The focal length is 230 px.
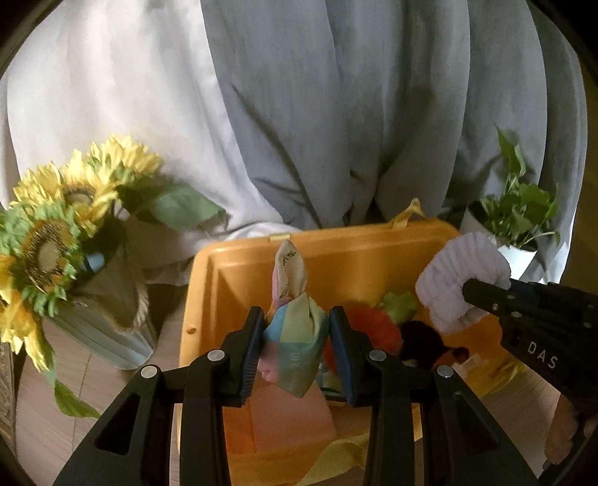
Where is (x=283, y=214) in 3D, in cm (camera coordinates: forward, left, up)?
(38.9, 2.1, 6.8)

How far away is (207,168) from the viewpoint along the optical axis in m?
0.251

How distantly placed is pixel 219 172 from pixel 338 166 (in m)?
0.150

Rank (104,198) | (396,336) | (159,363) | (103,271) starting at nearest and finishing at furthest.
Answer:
(104,198) < (103,271) < (396,336) < (159,363)

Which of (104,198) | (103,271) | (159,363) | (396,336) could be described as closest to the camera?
(104,198)

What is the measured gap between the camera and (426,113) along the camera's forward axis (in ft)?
0.668

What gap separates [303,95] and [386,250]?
0.189 m

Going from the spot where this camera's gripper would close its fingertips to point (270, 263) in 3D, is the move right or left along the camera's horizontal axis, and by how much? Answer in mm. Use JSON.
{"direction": "left", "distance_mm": 24}

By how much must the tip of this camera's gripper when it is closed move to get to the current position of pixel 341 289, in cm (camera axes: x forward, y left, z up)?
(12.2, -5.1, -0.5)

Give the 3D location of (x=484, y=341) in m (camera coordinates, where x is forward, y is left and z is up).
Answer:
(0.169, -0.200, -0.092)

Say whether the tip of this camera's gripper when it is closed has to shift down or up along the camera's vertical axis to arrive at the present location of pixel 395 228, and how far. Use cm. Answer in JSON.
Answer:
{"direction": "up", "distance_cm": 6.2}

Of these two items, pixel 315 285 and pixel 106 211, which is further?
pixel 315 285

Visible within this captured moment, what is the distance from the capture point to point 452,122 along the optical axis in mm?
200

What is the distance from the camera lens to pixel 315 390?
0.195 metres

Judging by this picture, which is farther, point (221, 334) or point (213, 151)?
point (213, 151)

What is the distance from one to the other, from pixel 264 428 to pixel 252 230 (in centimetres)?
27.5

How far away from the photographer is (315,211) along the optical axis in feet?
1.112

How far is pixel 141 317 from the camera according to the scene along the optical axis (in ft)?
0.671

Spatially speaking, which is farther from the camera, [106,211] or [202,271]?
[202,271]

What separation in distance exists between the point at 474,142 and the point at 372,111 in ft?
0.675

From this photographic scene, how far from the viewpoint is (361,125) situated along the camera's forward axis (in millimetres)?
248

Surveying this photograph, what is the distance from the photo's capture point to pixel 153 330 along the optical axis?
0.257 m

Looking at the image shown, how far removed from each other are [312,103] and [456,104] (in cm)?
17.9

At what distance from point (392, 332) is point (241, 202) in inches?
9.80

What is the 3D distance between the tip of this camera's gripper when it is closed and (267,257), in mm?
88

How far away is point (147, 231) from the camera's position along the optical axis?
28.0 centimetres

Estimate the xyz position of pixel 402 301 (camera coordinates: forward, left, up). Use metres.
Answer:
(0.257, -0.130, -0.058)
